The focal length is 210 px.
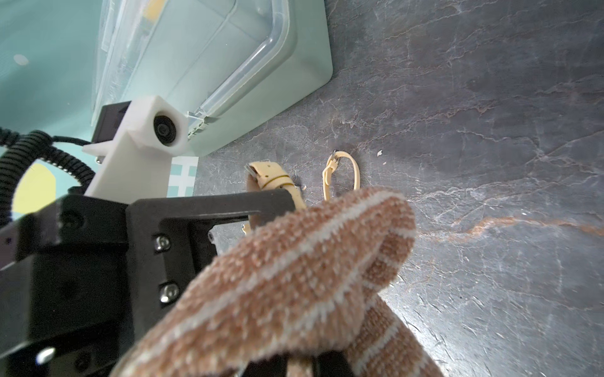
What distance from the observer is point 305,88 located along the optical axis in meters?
0.295

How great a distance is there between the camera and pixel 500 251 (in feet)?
0.569

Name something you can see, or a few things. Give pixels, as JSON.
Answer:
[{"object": "brown striped cloth", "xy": [293, 277]}]

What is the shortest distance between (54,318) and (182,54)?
23.7cm

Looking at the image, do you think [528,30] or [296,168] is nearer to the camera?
[528,30]

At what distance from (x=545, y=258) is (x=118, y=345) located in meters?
0.269

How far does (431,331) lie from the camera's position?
0.665 ft

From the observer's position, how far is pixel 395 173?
23.0 centimetres

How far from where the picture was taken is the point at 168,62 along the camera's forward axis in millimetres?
237

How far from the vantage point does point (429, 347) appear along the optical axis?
0.665 ft

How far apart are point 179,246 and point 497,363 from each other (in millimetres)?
255

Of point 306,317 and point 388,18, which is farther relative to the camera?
point 388,18

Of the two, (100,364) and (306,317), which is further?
(100,364)

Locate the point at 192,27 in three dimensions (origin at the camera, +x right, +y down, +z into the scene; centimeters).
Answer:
(-10.0, -13.9, 20.2)

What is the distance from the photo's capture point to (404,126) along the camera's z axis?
226 mm

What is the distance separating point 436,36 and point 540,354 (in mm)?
263

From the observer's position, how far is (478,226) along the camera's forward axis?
7.22 inches

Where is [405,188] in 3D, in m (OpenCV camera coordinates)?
(0.114, 0.005, 0.223)
